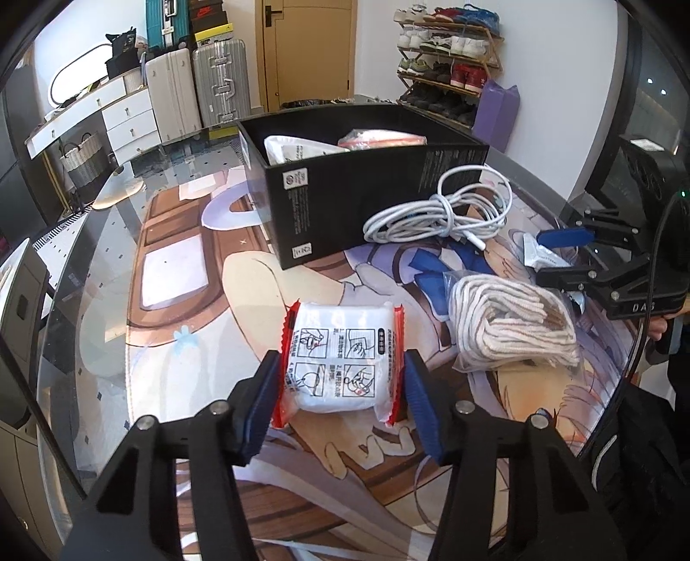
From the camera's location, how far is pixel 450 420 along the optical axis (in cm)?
7.0

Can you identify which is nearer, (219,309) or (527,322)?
(527,322)

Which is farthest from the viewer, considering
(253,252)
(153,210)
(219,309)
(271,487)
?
(153,210)

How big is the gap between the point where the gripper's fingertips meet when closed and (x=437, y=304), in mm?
71

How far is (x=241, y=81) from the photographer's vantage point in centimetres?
122.9

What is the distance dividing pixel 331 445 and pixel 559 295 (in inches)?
8.02

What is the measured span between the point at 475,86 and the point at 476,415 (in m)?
1.615

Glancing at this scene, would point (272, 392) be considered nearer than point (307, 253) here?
Yes

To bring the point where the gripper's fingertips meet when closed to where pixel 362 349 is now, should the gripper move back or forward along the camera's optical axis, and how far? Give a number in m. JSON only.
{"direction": "back", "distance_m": 0.023}

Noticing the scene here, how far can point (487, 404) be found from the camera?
0.118 metres

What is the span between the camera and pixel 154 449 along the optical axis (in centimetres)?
4.9

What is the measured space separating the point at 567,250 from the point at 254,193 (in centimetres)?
31.3

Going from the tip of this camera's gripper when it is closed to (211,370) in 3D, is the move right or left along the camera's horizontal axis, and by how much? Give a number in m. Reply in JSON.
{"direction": "left", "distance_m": 0.071}

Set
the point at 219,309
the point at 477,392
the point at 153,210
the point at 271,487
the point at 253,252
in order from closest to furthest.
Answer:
the point at 271,487
the point at 477,392
the point at 219,309
the point at 253,252
the point at 153,210

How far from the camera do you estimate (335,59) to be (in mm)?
1780

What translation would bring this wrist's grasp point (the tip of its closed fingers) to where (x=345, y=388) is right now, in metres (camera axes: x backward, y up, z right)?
(0.032, -0.005, 0.001)

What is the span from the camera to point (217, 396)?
118mm

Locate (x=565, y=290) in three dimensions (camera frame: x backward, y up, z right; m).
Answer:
(-0.154, -0.002, 0.174)

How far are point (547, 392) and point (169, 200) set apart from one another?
1.233ft

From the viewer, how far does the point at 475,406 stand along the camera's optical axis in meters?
0.073

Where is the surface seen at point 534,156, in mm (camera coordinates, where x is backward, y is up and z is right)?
(-1113, 767, 1123)

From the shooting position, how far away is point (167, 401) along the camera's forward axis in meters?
0.111

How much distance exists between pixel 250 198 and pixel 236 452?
0.725 feet

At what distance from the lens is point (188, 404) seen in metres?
0.113

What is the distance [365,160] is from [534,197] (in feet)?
0.950

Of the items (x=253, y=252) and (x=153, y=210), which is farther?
(x=153, y=210)

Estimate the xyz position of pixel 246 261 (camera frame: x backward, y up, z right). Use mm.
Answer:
(-177, 18, -69)
